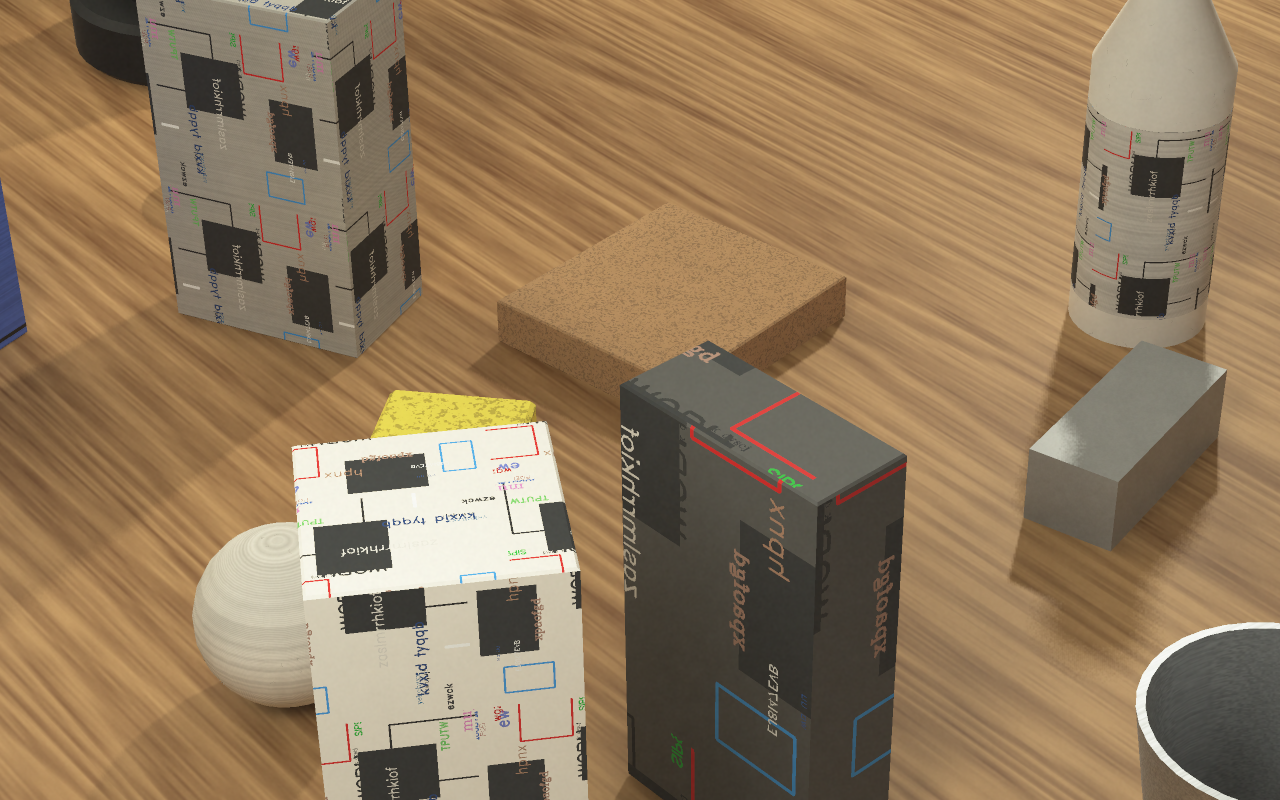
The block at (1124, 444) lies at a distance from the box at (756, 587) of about 26.5 centimeters.
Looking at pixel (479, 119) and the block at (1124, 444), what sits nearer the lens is the block at (1124, 444).
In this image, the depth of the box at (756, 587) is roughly 78.5 centimeters.
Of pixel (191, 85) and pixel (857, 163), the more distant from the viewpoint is pixel (857, 163).
